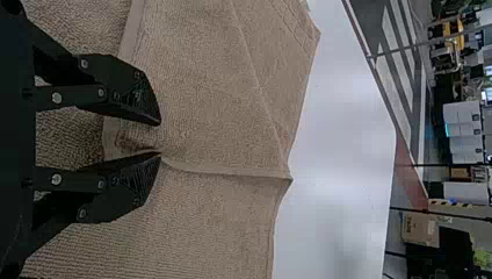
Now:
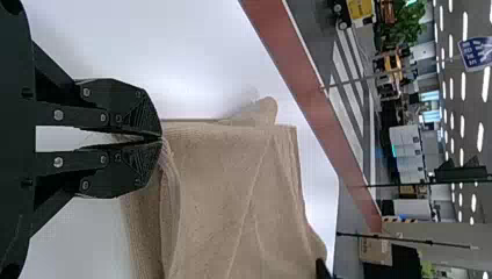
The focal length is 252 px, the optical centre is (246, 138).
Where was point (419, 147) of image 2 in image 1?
[479, 125]
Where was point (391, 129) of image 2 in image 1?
[445, 106]
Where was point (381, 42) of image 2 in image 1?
[439, 7]
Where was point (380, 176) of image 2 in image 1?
[428, 157]
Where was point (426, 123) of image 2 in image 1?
[489, 101]
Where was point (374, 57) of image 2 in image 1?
[430, 24]
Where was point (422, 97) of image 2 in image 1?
[488, 70]
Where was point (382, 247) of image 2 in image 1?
[428, 228]
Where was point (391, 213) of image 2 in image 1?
[440, 196]
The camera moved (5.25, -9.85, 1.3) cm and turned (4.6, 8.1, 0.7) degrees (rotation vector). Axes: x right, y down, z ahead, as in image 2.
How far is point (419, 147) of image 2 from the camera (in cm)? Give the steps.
Same point in image 1: (479, 125)
Lens distortion: small
Corrected for the turn = (479, 125) rotated by (-4.6, -8.1, -0.7) degrees = (420, 143)
Shift in y = 143 - 147 = -4 px, too small to triangulate
Depth ≈ 743.6 cm
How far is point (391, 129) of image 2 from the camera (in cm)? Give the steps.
Same point in image 1: (445, 106)
Lens distortion: small
Corrected for the turn = (445, 106) rotated by (-4.6, -8.1, -0.7) degrees = (391, 126)
Shift in y = 126 - 129 = -3 px, too small to triangulate
Depth ≈ 755.9 cm
